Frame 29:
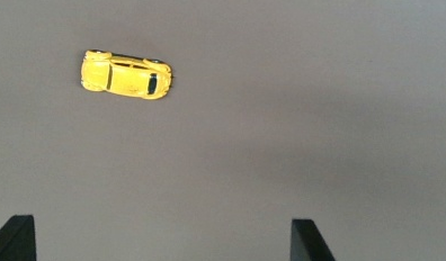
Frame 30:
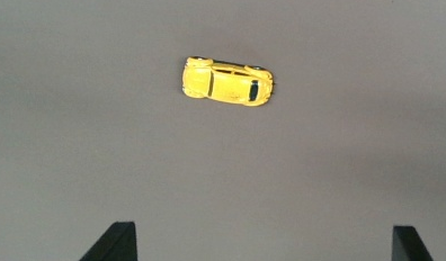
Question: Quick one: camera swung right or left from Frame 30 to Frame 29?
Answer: right

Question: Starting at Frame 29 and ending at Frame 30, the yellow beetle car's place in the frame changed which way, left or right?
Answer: right

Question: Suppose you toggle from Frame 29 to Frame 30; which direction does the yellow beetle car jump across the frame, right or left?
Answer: right

